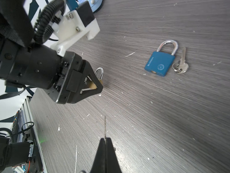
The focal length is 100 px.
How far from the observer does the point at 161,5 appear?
0.227m

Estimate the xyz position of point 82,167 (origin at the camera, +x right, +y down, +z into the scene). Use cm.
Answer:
(-7.4, 17.0, 20.9)

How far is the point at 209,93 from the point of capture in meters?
0.146

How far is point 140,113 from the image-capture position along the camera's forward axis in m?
0.182

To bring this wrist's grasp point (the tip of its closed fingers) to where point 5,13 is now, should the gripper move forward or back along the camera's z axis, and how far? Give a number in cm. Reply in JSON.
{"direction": "back", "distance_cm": 3.0}

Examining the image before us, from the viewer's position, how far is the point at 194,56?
0.168 m

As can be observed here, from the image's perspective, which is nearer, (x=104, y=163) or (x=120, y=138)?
(x=104, y=163)

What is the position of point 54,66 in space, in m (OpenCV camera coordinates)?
(-0.081, -0.026, 0.122)

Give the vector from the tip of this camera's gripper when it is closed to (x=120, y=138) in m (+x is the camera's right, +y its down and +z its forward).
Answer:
(0.019, 0.043, 0.094)

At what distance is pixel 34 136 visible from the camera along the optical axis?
0.339m

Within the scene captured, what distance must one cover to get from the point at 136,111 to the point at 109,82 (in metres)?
0.093

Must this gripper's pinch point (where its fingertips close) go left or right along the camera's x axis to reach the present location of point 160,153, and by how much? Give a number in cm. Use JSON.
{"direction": "right", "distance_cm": 7.9}

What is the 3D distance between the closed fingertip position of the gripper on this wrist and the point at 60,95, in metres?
0.075

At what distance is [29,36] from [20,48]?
0.075 feet

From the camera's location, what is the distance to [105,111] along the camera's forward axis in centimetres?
22.0

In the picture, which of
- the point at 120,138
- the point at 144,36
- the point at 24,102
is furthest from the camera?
the point at 24,102

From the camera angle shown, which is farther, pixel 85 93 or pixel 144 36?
pixel 144 36

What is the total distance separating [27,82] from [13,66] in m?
0.021

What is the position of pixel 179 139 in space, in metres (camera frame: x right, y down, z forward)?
(0.091, 0.070, 0.147)

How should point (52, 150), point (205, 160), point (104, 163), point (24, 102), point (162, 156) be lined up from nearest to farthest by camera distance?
1. point (104, 163)
2. point (205, 160)
3. point (162, 156)
4. point (52, 150)
5. point (24, 102)

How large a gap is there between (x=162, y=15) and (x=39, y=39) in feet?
0.783

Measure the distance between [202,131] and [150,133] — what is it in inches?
2.60

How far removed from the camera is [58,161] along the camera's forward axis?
25.0cm

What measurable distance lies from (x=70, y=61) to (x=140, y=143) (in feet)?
0.538

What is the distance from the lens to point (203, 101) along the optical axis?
14.7cm

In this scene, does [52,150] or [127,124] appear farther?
[52,150]

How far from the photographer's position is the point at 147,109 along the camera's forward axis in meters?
0.179
